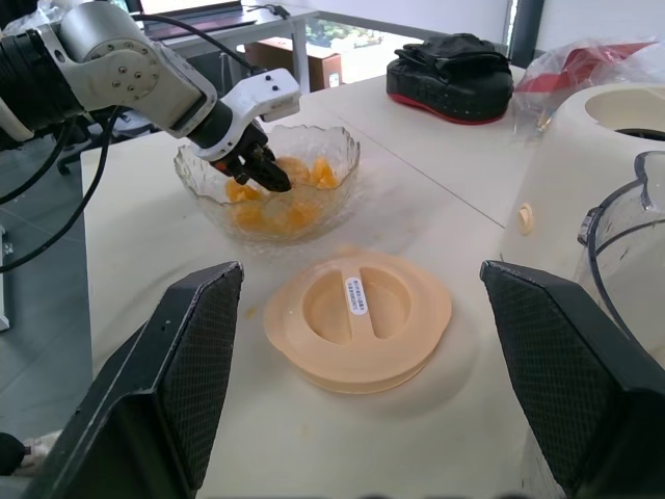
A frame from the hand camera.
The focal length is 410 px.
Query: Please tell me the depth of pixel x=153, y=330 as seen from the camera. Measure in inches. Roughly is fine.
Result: 3 inches
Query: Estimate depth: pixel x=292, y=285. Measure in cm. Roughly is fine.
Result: 33 centimeters
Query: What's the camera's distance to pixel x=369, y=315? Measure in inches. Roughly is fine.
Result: 12 inches
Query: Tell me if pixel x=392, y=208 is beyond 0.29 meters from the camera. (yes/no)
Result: yes
